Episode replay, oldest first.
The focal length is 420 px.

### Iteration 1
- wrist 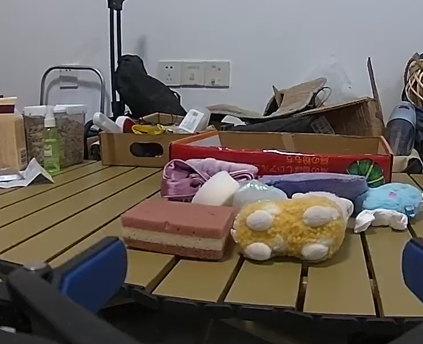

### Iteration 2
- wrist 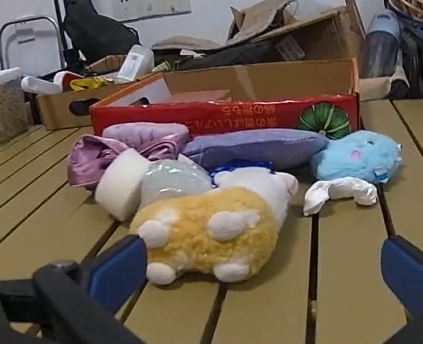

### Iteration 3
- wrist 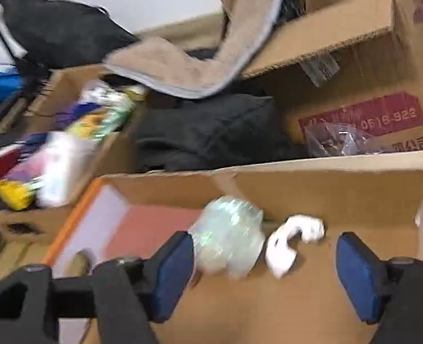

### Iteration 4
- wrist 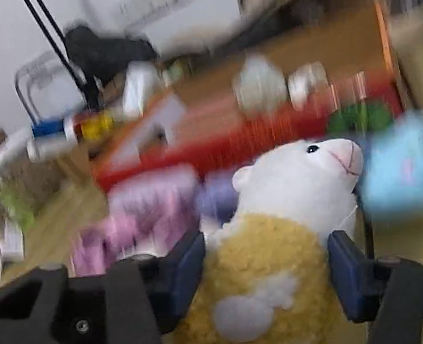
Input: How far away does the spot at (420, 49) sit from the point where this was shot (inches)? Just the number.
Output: 17.9
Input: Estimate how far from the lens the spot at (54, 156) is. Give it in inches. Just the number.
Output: 26.8
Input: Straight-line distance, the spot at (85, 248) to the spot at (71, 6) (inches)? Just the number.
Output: 41.6
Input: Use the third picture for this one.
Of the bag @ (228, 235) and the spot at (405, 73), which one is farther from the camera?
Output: spot at (405, 73)
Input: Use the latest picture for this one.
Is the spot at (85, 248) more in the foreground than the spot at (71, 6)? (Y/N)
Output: Y
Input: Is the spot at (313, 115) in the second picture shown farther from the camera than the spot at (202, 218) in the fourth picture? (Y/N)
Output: Y
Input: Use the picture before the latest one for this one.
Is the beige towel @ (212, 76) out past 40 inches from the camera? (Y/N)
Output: N
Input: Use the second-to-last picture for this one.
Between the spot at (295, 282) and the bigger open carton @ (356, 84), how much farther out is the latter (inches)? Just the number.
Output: 4.7
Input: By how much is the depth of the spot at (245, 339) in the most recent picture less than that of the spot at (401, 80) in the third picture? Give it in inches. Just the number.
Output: 12.2
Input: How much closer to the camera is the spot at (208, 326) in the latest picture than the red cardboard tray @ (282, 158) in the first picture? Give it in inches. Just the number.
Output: 17.7
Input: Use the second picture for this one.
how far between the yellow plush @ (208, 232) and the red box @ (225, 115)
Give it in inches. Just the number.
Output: 8.6
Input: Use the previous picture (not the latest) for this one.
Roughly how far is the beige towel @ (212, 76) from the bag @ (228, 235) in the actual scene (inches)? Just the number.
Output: 7.4
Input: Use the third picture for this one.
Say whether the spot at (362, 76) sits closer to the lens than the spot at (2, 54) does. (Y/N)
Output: Y
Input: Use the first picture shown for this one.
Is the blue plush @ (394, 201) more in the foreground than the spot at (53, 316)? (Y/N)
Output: N
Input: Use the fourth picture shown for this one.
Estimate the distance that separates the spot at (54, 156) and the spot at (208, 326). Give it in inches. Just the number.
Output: 24.3
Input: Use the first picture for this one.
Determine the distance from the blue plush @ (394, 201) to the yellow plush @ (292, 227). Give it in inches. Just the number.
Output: 6.8
